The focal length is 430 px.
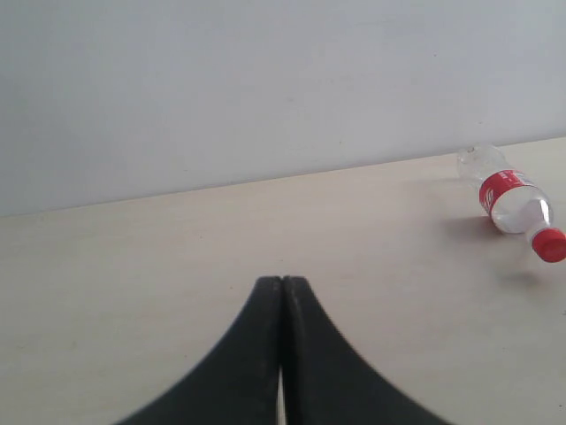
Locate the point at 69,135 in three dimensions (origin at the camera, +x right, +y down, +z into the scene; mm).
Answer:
(-303, -81, 628)

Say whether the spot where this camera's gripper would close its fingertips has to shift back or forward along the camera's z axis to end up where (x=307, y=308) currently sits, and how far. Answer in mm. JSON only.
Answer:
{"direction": "back", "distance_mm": 23}

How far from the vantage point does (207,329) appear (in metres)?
0.409

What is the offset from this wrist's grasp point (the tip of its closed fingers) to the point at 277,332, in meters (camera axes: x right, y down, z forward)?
(-0.003, -0.003, -0.030)

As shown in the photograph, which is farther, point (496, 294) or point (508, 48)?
point (508, 48)

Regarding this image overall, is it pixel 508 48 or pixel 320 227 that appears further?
pixel 508 48

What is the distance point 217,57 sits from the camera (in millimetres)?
613

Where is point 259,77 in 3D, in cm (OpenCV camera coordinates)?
(-3.2, -16.8, 63.6)

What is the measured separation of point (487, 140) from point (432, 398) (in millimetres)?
552

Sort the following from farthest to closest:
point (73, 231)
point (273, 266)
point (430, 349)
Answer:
1. point (73, 231)
2. point (273, 266)
3. point (430, 349)

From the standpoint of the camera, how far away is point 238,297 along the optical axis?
1.462 feet

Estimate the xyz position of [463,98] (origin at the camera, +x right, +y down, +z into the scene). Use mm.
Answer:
(295, -152, 710)

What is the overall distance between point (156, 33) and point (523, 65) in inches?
22.20

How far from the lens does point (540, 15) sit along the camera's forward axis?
0.661m

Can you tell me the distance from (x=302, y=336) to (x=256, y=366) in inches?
0.54

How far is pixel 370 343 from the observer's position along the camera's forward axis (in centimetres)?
37.9

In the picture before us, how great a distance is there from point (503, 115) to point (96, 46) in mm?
640

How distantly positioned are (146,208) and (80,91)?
0.184m

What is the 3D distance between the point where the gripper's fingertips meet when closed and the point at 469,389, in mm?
280

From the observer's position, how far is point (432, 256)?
485 millimetres

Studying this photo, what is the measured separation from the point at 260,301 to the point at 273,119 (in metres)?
0.588

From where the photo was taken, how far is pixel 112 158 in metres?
0.655

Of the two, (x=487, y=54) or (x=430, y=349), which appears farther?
(x=487, y=54)

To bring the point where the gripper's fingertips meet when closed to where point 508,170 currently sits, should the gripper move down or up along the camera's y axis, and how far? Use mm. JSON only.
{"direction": "up", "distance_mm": 59}

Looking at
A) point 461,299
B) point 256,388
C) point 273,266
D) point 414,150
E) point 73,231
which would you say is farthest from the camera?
point 414,150

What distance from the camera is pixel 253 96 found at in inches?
25.49

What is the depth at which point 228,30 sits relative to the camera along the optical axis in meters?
0.598
